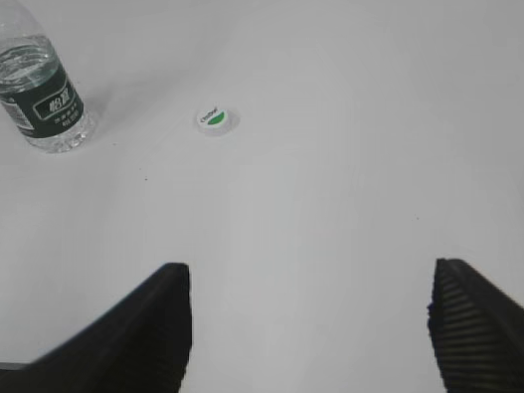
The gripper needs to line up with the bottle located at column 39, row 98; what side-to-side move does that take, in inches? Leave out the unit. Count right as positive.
-8.8
